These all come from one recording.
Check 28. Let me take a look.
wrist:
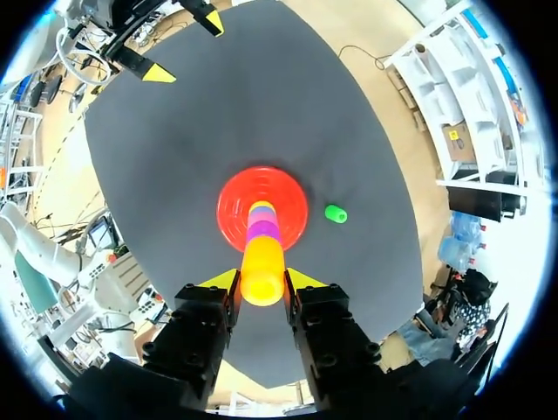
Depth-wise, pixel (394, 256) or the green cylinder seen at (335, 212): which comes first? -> The green cylinder seen at (335, 212).
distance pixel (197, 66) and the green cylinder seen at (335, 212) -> 43.0 centimeters.
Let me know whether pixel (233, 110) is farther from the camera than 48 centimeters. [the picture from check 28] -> No.
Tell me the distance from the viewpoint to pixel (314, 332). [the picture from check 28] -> 6.1 centimeters.
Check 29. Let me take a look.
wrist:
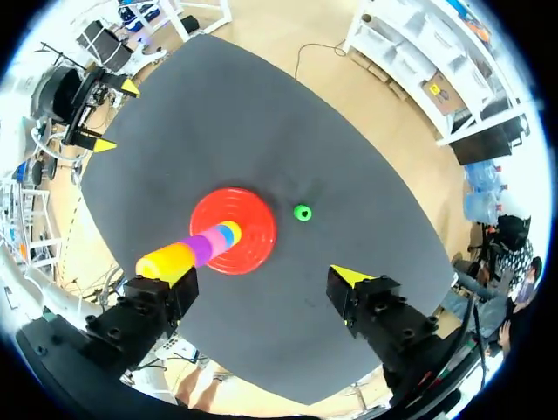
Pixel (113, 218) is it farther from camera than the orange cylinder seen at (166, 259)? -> Yes.
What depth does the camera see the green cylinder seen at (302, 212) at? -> 31.3 centimeters.
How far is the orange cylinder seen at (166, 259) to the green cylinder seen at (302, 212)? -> 23.2 centimeters.
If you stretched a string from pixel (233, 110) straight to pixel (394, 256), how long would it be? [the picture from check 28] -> 52.0 centimeters.
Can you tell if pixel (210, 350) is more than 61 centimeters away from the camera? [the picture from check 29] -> No.
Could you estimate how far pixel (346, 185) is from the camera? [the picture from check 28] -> 35.7 centimeters.
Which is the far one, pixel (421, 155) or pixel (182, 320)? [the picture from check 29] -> Pixel (421, 155).
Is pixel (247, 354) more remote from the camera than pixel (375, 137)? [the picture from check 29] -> No.
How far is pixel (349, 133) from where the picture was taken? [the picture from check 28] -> 34.2 centimeters.
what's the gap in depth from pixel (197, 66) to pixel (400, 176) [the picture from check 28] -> 5.7 centimeters.
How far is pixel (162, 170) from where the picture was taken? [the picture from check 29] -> 37.2 centimeters.
